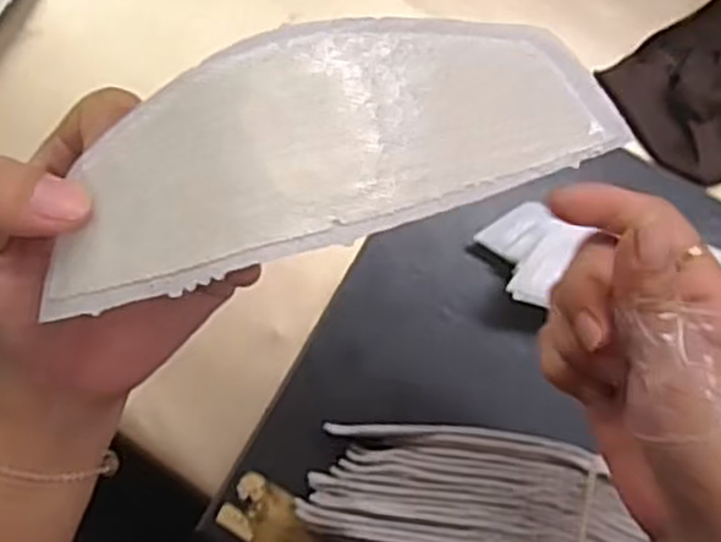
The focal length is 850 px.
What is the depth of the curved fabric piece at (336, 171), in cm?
23.8
